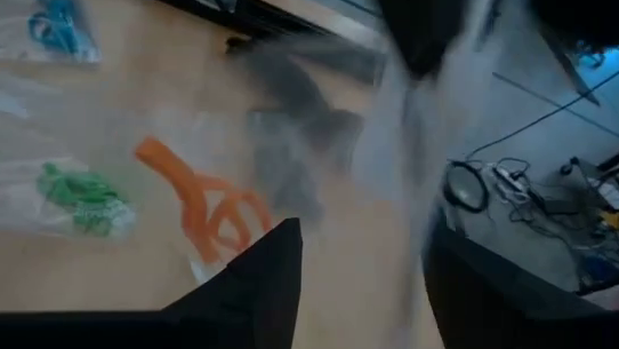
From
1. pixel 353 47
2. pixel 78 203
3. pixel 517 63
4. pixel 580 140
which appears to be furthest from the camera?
pixel 517 63

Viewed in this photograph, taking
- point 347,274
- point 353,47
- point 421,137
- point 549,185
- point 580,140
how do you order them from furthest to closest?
point 580,140, point 549,185, point 353,47, point 347,274, point 421,137

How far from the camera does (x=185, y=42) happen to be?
451 millimetres

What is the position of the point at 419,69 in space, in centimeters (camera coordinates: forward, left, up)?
(8.4, -2.5, 2.4)

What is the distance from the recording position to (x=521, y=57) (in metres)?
3.42

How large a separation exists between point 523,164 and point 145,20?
7.785 feet

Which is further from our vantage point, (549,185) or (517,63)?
(517,63)

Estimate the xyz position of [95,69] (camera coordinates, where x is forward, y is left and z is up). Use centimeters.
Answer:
(36.8, 21.0, 10.3)

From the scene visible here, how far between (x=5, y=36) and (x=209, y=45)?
7.87 inches

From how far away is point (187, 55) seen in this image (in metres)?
0.44

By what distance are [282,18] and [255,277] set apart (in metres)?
0.55

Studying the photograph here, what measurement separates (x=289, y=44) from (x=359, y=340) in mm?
396

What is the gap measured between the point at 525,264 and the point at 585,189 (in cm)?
100.3

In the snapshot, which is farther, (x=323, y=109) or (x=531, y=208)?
(x=531, y=208)

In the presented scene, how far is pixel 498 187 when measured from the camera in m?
1.97

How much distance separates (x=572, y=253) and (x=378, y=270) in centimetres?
207.3

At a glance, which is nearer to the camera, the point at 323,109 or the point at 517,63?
the point at 323,109

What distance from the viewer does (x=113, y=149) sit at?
327 millimetres

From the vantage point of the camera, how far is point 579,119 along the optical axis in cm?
328.6

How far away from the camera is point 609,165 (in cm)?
243.3

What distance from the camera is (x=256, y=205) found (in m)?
0.36

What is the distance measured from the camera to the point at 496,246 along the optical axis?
1690mm

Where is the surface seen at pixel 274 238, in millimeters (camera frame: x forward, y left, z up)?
(90, 8, -15)
